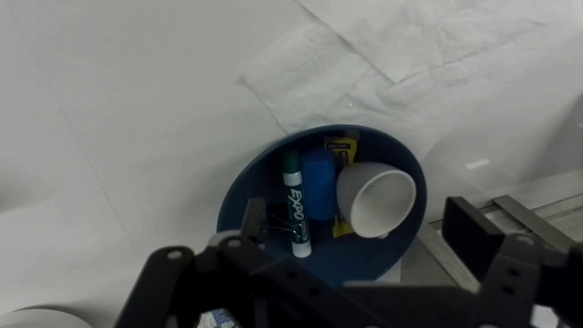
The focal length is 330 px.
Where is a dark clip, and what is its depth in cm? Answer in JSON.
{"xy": [278, 216], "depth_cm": 32.6}
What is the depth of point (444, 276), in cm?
31.7
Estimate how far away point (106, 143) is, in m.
0.26
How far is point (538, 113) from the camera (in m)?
0.35
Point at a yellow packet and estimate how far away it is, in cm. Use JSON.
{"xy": [342, 146], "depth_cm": 29.8}
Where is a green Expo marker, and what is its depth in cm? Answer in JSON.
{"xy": [297, 205], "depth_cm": 30.6}
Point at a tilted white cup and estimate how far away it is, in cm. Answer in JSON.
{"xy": [380, 200], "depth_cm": 28.8}
